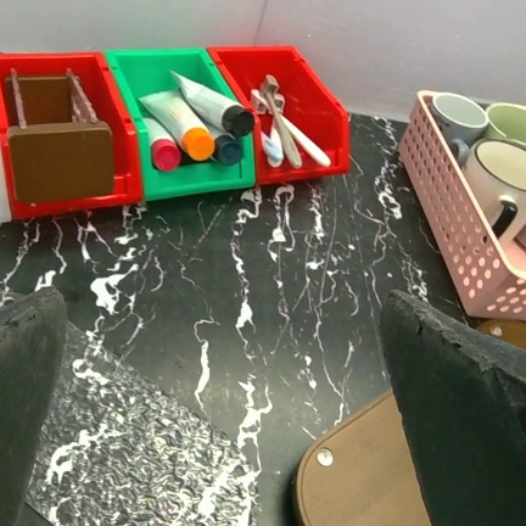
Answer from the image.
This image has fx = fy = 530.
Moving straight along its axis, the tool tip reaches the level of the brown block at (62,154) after 23.3 centimetres.
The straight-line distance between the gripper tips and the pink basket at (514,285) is 41.8 centimetres.
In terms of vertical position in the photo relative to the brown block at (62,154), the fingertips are further down.
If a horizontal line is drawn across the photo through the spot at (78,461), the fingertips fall above it.
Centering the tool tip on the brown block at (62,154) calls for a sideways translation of 12.9 centimetres left.
